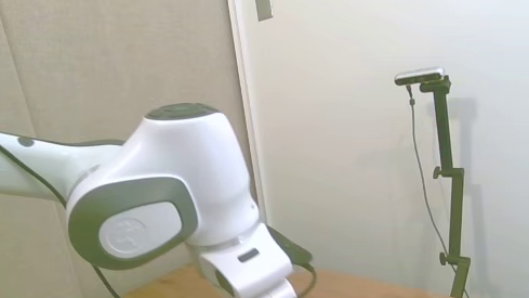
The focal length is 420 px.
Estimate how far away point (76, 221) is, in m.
0.365
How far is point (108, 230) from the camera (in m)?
0.364
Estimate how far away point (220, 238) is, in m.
0.434
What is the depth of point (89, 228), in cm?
36.3
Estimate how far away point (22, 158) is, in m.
0.422
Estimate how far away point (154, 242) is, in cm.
38.5
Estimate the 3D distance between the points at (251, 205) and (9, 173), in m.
0.241
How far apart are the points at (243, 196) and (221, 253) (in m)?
0.062
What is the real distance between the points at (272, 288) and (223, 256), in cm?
5.9
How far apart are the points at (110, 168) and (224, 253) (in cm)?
13.6
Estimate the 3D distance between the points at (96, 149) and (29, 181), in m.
0.072
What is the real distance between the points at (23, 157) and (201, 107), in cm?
18.9
